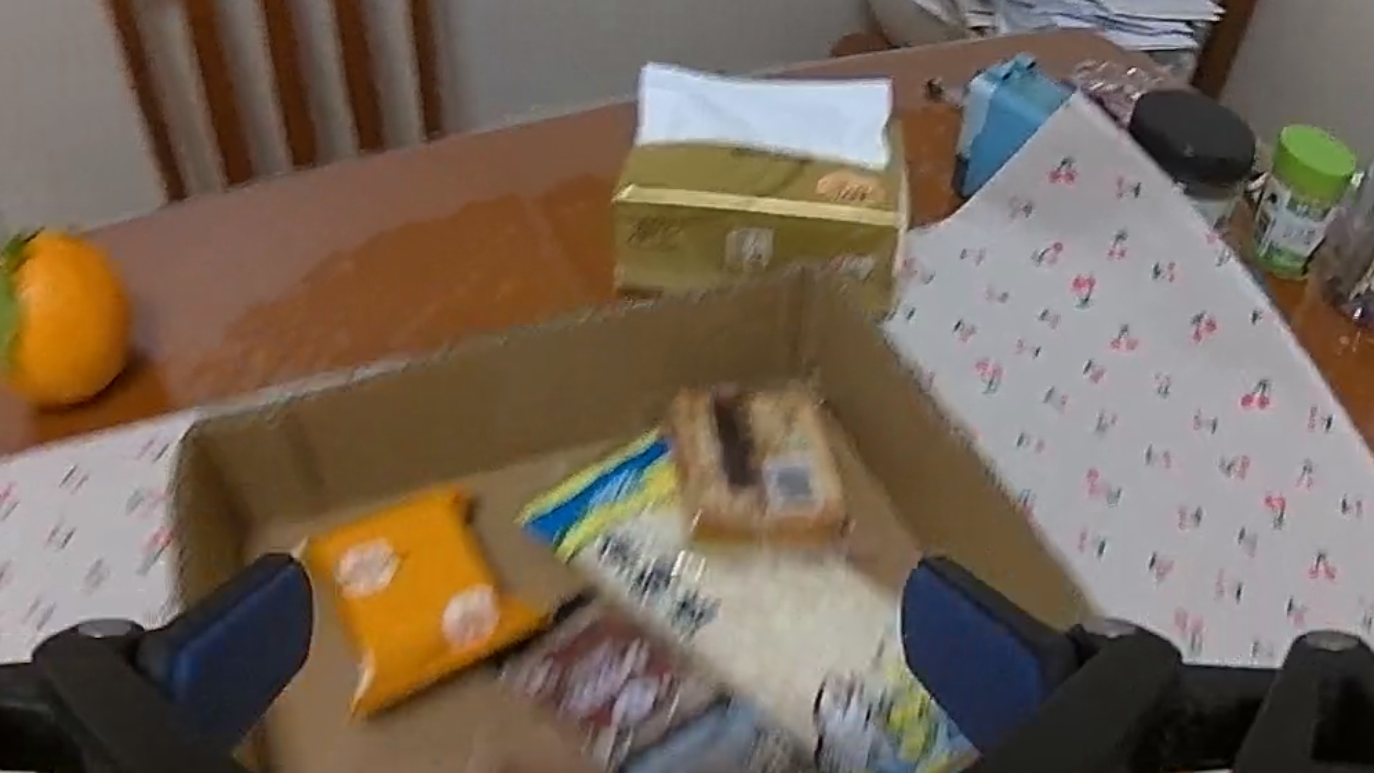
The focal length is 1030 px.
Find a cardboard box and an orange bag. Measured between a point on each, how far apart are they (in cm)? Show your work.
Cardboard box: pixel (700, 217), depth ≈ 45.8 cm
Orange bag: pixel (409, 579), depth ≈ 32.6 cm
Difference in the image plane ≈ 16.9 cm
Depth difference = 45.8 − 32.6 = 13.2 cm
Total distance = √(difference in the image plane² + depth difference²) = √(16.9² + 13.2²) = 21.4 cm
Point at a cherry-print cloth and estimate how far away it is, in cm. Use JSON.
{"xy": [1113, 360], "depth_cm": 44.9}
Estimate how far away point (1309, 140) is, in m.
0.462
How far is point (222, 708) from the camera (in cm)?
10.9
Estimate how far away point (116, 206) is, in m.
1.226
